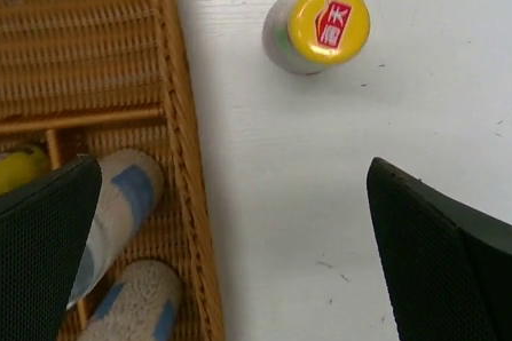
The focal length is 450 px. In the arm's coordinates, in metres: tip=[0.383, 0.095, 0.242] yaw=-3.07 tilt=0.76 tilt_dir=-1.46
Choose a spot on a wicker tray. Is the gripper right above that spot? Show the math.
Wicker tray: at (30, 36)
Spot straight below the gripper: (253, 102)
Gap right in the picture ≈ -0.184 m
Gap up in the picture ≈ 0.053 m
Picture right, in the arm's axes = (cos(yaw), sin(yaw)) = (cos(-3.07), sin(-3.07)) = (-0.997, -0.072)
Picture up, in the arm's axes = (-sin(yaw), cos(yaw)) = (0.072, -0.997)
Move = gap right * picture right + gap up * picture up = -0.184 * (-0.997, -0.072) + 0.053 * (0.072, -0.997) = (0.187, -0.040) m
Target = tip + move = (0.383, 0.095) + (0.187, -0.040) = (0.570, 0.055) m
Length of the move = sqrt(0.187^2 + (-0.040)^2) = 0.191 m
Lined up (within 0.02 m)? 0.191 >= 0.02, so no
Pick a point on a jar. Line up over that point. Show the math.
Jar: at (315, 26)
Spot straight below the gripper: (253, 102)
Gap right in the picture ≈ 0.030 m
Gap up in the picture ≈ 0.049 m
Picture right, in the arm's axes = (cos(yaw), sin(yaw)) = (cos(-3.07), sin(-3.07)) = (-0.997, -0.072)
Picture up, in the arm's axes = (-sin(yaw), cos(yaw)) = (0.072, -0.997)
Move = gap right * picture right + gap up * picture up = 0.030 * (-0.997, -0.072) + 0.049 * (0.072, -0.997) = (-0.026, -0.051) m
Target = tip + move = (0.383, 0.095) + (-0.026, -0.051) = (0.357, 0.044) m
Length of the move = sqrt((-0.026)^2 + (-0.051)^2) = 0.057 m
Lined up before moving (within 0.02 m)? 0.057 >= 0.02, so no
